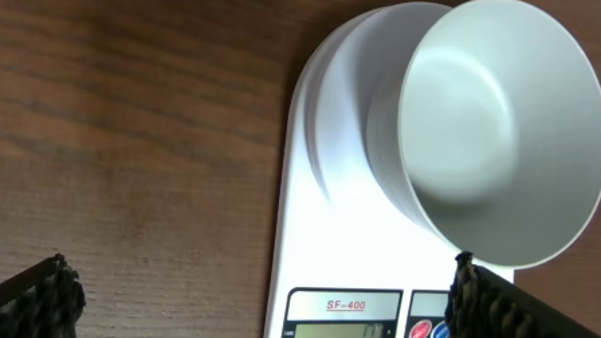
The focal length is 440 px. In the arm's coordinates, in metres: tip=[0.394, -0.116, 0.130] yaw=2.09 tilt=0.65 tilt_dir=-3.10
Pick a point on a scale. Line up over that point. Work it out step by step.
Scale: pixel (364, 267)
Going straight down, the gripper lands at: (177, 228)
Offset right in the picture ≈ 0.095 m
Offset up in the picture ≈ -0.021 m
Picture right, in the arm's axes = (cos(yaw), sin(yaw)) = (cos(2.09), sin(2.09)) = (-0.496, 0.868)
Picture up, in the arm's axes = (-sin(yaw), cos(yaw)) = (-0.868, -0.496)
Move = offset right × picture right + offset up × picture up = 0.095 × (-0.496, 0.868) + (-0.021) × (-0.868, -0.496) = (-0.029, 0.093) m
Target = tip + move = (0.394, -0.116) + (-0.029, 0.093) = (0.365, -0.023) m
Distance to move = √((-0.029)² + 0.093²) = 0.097 m
Lined up already (within 0.02 m)? 0.097 ≥ 0.02, so no
